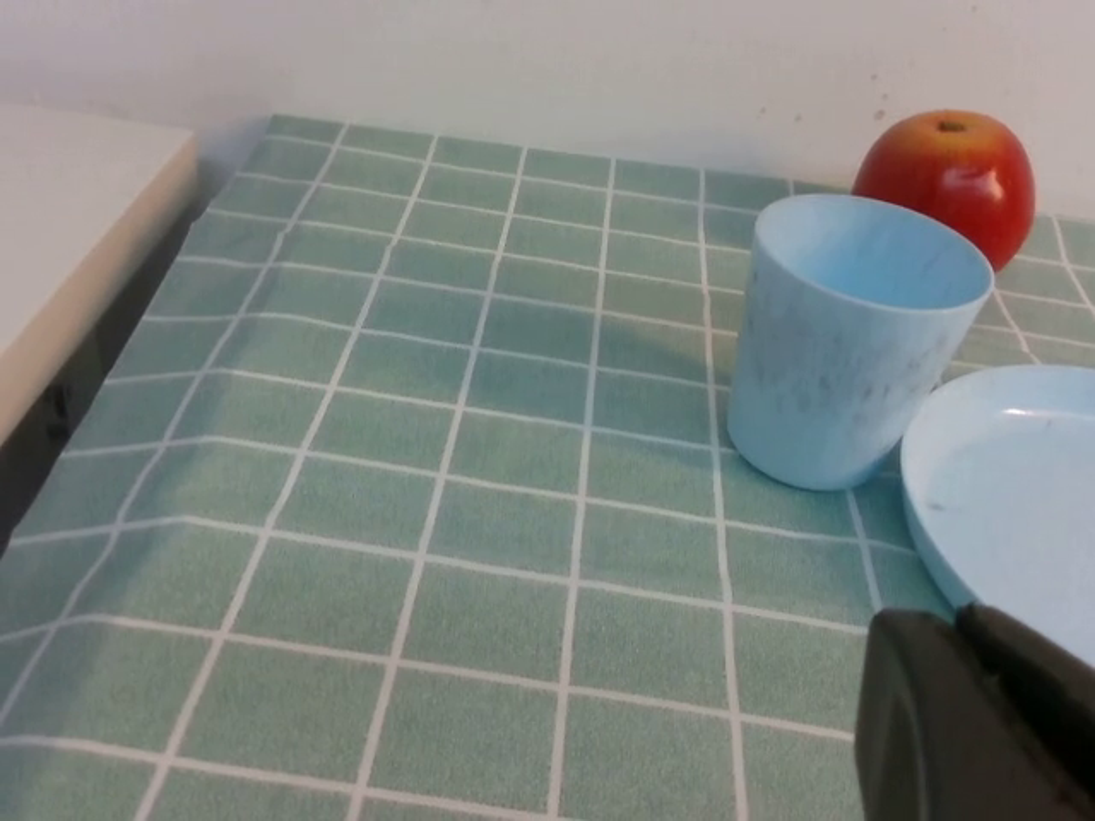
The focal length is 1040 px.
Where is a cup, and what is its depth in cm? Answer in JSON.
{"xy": [851, 344], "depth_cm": 33.4}
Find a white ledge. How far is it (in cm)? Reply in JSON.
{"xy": [69, 240], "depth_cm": 45.8}
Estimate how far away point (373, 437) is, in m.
0.379
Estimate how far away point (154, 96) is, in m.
0.607
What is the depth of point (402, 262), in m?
0.487
